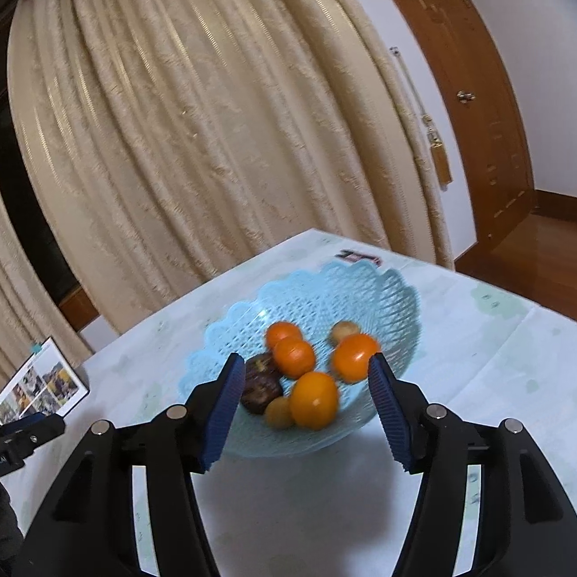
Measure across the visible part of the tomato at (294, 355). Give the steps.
Actual size ≈ 3.4 cm
Edge pixels: (277, 366), (311, 346)
Size in pixels = √((311 - 277)² + (366 - 346)²) = 39 px
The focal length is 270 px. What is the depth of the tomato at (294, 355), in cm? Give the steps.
Distance from the camera = focal length · actual size / size in pixels = 270 · 3.4 / 39 = 23.5 cm
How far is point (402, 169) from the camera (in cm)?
79.1
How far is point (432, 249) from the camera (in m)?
0.935
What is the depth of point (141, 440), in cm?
6.5
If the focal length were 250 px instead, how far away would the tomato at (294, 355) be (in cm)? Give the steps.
Distance from the camera = focal length · actual size / size in pixels = 250 · 3.4 / 39 = 21.8 cm
